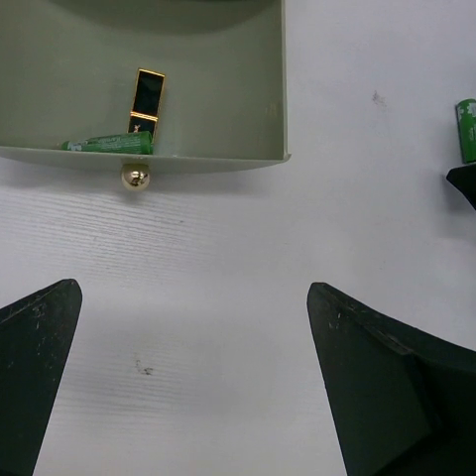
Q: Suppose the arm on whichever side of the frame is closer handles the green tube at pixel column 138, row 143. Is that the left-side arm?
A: yes
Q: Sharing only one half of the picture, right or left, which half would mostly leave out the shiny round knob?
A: right
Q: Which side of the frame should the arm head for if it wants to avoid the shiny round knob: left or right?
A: right
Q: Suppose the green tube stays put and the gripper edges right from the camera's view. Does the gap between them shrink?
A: no
